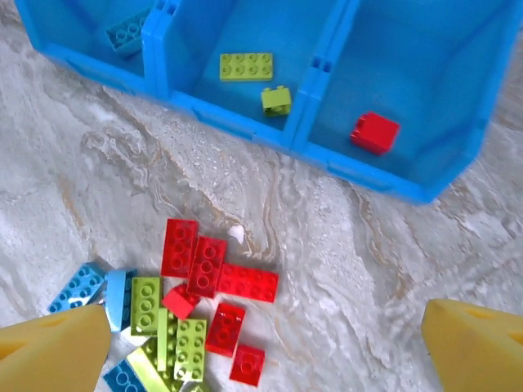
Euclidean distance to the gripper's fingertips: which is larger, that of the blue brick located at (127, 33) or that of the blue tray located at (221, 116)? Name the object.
blue brick
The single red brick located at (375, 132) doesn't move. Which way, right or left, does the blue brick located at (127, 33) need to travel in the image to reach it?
right
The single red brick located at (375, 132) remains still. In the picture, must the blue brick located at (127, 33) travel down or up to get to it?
down
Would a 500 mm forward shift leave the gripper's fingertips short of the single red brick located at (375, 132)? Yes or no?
No
